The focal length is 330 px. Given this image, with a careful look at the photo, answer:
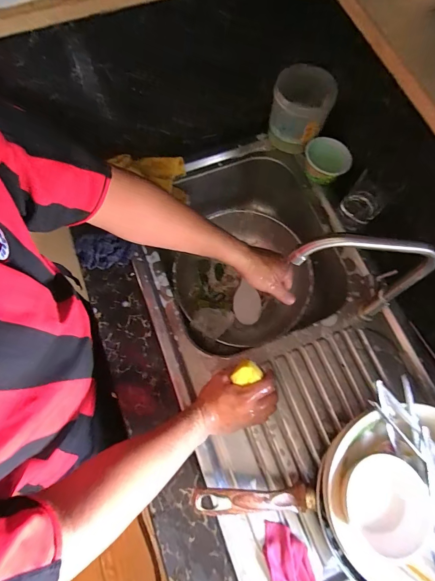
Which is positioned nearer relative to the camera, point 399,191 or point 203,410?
point 203,410

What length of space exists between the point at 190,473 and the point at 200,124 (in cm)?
64.2

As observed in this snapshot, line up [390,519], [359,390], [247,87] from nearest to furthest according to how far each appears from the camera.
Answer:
[390,519] → [359,390] → [247,87]

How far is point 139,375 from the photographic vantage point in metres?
0.573

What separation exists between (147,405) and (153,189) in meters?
0.349

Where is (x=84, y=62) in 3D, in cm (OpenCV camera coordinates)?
(-20.1, -34.6, 49.4)

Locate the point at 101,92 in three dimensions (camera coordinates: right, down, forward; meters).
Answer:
(-0.192, -0.329, 0.544)

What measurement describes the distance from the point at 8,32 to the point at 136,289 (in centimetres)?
39.0

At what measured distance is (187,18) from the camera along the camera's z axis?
48.2 cm

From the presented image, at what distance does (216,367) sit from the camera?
58.0 centimetres

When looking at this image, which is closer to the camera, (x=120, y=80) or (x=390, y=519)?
(x=390, y=519)

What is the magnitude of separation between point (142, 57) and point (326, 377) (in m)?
0.613

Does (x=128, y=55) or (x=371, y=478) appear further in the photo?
(x=128, y=55)

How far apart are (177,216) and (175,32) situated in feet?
0.976

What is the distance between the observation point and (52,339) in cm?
34.0

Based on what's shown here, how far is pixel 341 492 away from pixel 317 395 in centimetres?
15.2

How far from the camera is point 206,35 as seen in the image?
20.46 inches

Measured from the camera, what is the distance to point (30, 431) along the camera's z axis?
0.983 feet

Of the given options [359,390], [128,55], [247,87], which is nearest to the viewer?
[128,55]

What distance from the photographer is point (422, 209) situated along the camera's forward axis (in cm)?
53.0

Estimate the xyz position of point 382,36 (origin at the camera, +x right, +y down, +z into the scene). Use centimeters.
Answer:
(16.2, -24.8, 31.2)

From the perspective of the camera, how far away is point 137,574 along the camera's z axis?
1.208 m

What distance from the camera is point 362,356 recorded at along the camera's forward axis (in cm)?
58.3
